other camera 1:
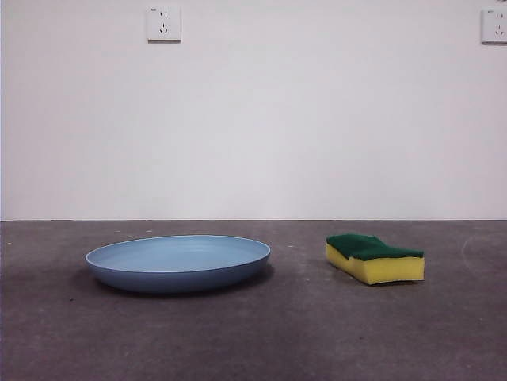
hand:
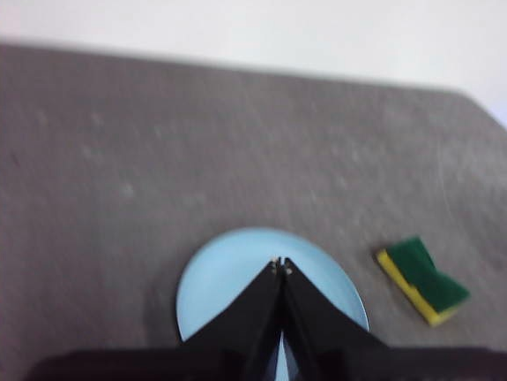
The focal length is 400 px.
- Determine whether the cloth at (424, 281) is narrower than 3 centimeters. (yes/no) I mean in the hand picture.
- no
